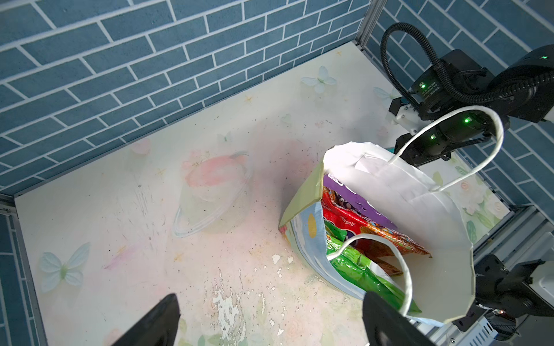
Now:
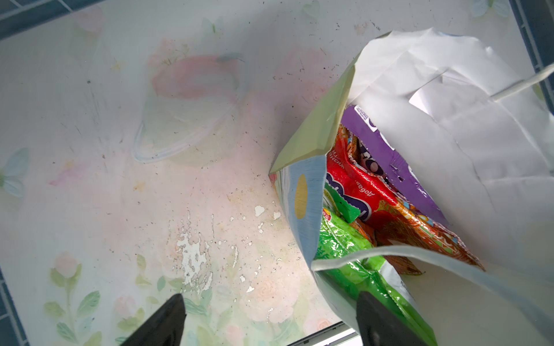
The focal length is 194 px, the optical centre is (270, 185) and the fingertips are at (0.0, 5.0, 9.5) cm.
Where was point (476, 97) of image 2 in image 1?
[383, 163]
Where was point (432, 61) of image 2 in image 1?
[358, 151]
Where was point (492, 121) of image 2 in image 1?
[395, 172]
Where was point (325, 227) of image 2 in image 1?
[329, 245]
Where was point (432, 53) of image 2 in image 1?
[356, 149]
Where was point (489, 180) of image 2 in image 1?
[410, 200]
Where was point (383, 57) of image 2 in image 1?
[335, 154]
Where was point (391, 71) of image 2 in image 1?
[340, 156]
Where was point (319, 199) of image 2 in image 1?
[322, 226]
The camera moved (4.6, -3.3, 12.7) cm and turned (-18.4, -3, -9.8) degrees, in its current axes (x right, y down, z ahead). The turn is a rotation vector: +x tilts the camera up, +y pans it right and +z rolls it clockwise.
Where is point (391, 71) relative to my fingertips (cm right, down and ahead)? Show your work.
In image 1: (340, 156)
Lens distortion: small
With the camera's turn undone = (340, 156) rotated by (18.4, 3, 9.8) degrees = (370, 101)
Parallax in y = 101 - 71 = 30 px
Pixels from centre = 101 - 185 = -84 px
Depth = (focal length × move down - pixels from centre × move ahead) / parallax = (194 × (-3.3) - (-84) × 12.7) / 30 = (-640.2 - (-1066.8)) / 30 = 426.6 / 30 = 14.2 cm
Right of the camera ≈ 8.8 cm
Down from the camera ≈ -7.8 cm
Offset = (right, down, depth) - fingertips = (8.8, -7.8, 14.2) - (0.0, 5.0, 9.5) = (8.8, -12.8, 4.7) cm
Would the fingertips close on that exact spot? no
